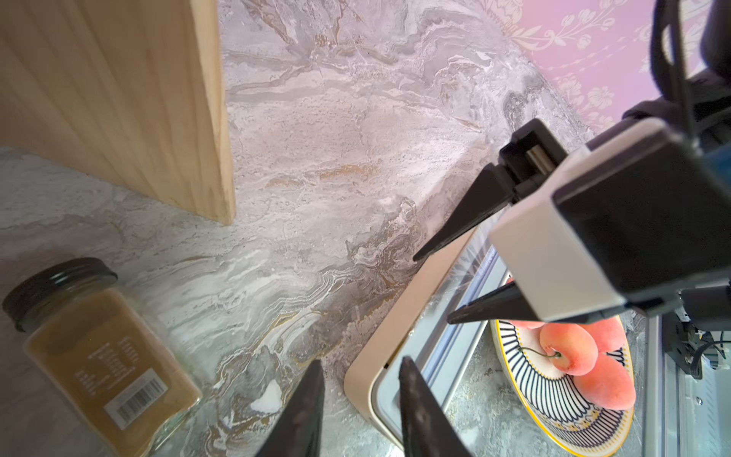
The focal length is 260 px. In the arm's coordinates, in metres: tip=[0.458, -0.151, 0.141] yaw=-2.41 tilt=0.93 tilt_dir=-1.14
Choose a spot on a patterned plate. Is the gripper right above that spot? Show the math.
Patterned plate: pixel (587, 429)
Going straight down, the gripper lands at: (304, 354)
Error right in the image ≈ 0.288 m
Error up in the image ≈ -0.070 m
Image right, in the arm's axes = (cos(yaw), sin(yaw)) = (cos(-2.41), sin(-2.41)) = (-0.744, -0.668)
Image up, in the arm's axes = (-sin(yaw), cos(yaw)) = (0.668, -0.744)
Move = error right × image right + error up × image up = 0.288 × (-0.744, -0.668) + (-0.070) × (0.668, -0.744) = (-0.261, -0.140) m
Goal = tip + move = (0.458, -0.151) + (-0.261, -0.140) = (0.197, -0.291) m
Distance to move = √((-0.261)² + (-0.140)²) = 0.296 m
Lined up (within 0.02 m)? 0.296 ≥ 0.02, so no
